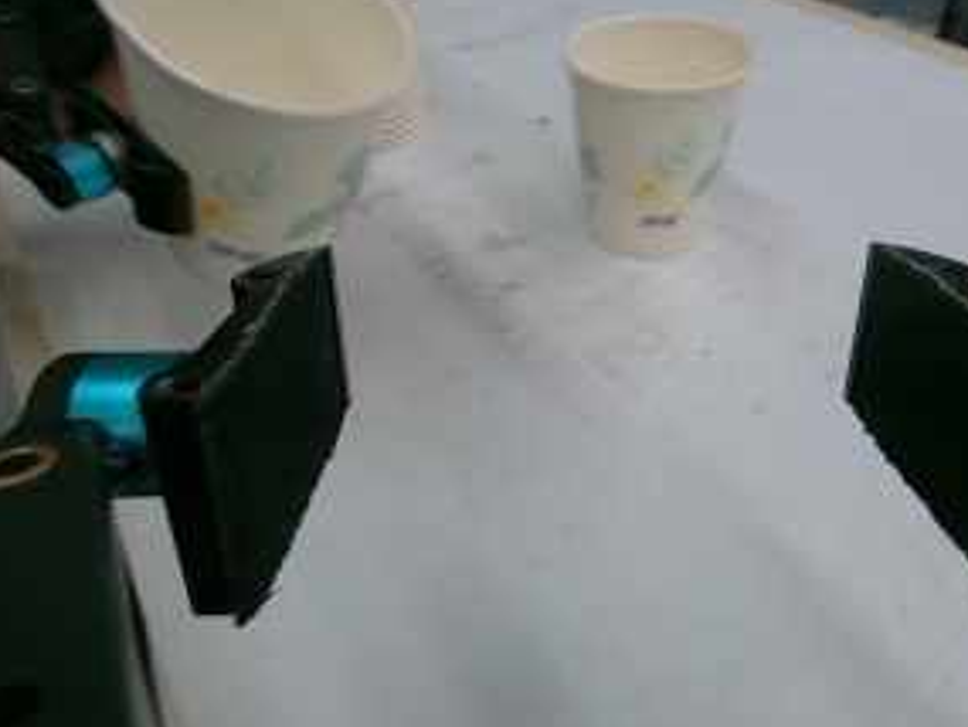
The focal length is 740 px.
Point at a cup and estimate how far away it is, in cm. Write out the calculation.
Position in the image: (657, 66)
Edge pixels: (660, 18), (660, 256)
Span in the image = 256 - 18 = 238 px
Physical span: about 9.8 cm
Depth = focal length * physical span / span in the image = 740 * 9.8 / 238 = 30.5 cm
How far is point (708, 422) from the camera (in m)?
0.248
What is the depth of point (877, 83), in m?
0.433
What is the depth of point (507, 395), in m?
0.260
